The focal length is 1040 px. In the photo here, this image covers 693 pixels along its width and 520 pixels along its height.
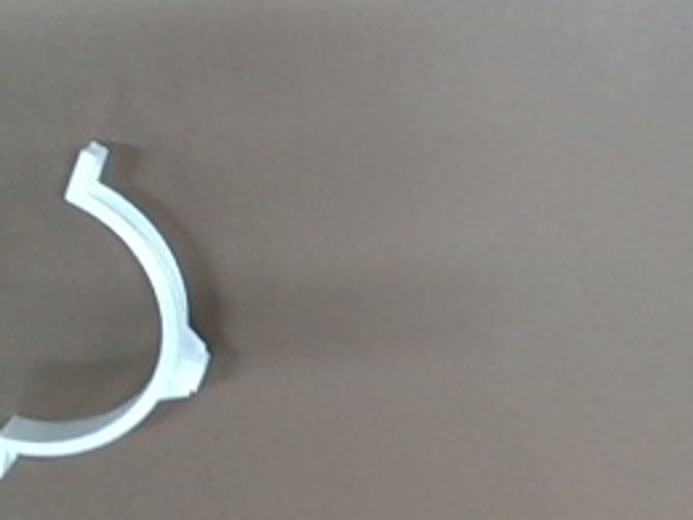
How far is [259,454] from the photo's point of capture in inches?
18.63

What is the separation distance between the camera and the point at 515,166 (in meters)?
0.425

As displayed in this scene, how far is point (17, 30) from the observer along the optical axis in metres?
0.428

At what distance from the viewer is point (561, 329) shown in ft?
1.453

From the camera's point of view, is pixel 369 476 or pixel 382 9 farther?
pixel 369 476

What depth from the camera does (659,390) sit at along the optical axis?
447 millimetres

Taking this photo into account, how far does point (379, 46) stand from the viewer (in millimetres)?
416

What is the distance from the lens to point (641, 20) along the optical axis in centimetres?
40.3

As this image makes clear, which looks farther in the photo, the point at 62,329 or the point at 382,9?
the point at 62,329

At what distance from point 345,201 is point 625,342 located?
136 millimetres

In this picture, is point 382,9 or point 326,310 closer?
point 382,9

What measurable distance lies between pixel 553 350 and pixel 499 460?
0.058 m

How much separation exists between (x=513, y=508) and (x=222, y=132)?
21.3cm

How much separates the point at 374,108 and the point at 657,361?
16.5 centimetres

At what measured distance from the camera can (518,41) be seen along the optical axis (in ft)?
1.346

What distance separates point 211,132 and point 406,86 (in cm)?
8.1

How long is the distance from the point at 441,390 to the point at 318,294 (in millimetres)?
69

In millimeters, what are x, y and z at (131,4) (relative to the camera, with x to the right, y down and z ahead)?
(-81, -99, 421)

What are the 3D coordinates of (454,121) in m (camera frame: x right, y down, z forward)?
(0.045, -0.056, 0.422)

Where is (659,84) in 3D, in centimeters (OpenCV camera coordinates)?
(12.7, -7.1, 40.9)

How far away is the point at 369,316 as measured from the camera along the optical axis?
1.474 feet
